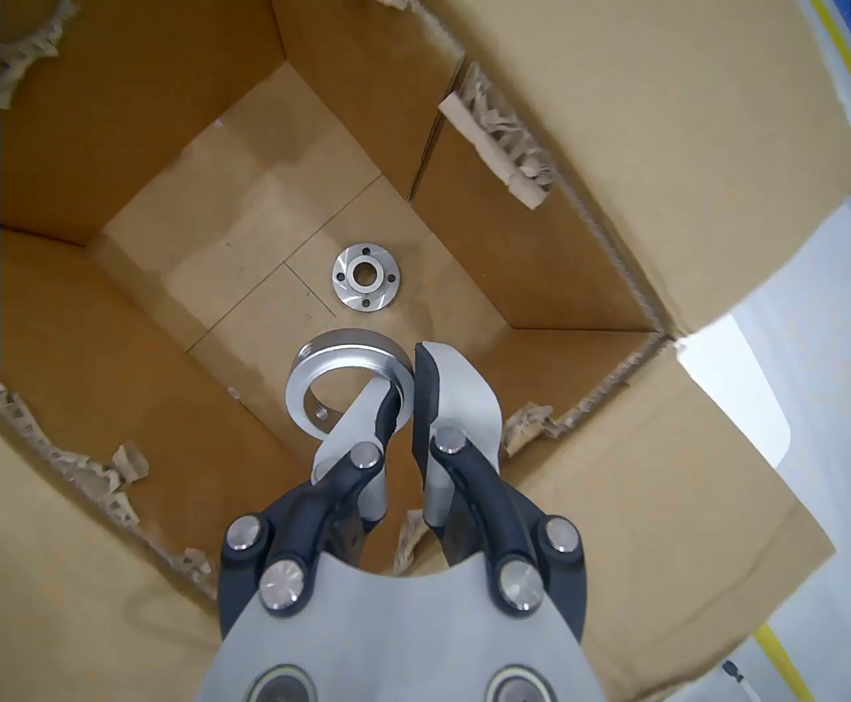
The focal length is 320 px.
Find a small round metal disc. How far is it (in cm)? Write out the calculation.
Pixel: (383, 261)
Edges: (355, 245), (377, 310)
Size in the image = sqrt((377 - 355)^2 + (310 - 245)^2) = 69 px
Real size ≈ 5.8 cm
Distance = focal length * real size / size in the image = 320 * 5.8 / 69 = 26.9 cm
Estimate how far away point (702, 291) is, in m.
0.134
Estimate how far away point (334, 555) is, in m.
0.070
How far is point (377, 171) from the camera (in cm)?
26.4
